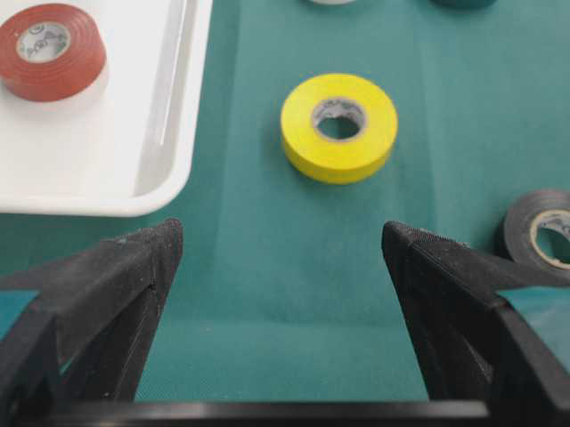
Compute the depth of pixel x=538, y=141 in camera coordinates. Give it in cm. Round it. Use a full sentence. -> From the viewpoint of this photo, pixel x=538, y=141 is 38 cm away.
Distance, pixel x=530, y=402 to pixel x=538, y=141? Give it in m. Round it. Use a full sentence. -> The segment joining pixel x=530, y=402 and pixel x=538, y=141 has a length of 0.33 m.
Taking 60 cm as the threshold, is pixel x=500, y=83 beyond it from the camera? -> no
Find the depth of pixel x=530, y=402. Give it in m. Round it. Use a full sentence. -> Pixel x=530, y=402 is at a depth of 0.09 m.
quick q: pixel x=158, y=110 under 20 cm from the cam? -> no
